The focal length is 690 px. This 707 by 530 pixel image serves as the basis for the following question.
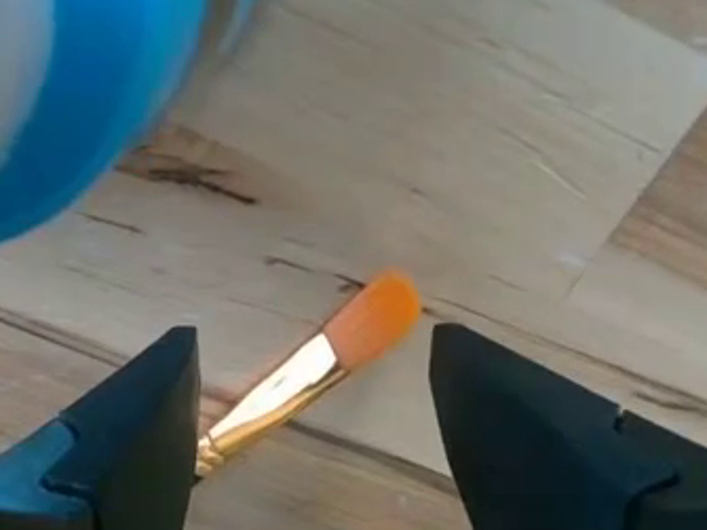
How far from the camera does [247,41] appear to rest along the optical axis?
102mm

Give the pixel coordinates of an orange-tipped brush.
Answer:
(338,343)

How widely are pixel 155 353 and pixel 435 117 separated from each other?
5.6 centimetres

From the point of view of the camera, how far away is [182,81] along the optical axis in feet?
0.344

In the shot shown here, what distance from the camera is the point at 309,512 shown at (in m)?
0.146

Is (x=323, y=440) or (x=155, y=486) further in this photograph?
(x=323, y=440)

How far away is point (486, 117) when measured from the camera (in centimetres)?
10.8

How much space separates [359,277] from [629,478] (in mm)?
63

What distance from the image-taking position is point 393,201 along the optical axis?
0.115 meters

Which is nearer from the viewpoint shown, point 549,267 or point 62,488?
point 62,488

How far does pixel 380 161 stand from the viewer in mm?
111

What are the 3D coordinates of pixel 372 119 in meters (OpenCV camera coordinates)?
(0.003, -0.023, 0.108)

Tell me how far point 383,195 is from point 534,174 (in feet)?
0.079

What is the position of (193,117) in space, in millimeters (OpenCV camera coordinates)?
(-26, -24, 107)

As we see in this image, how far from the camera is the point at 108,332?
0.126 metres

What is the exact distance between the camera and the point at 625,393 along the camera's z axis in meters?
0.133

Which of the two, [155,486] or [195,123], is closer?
[155,486]
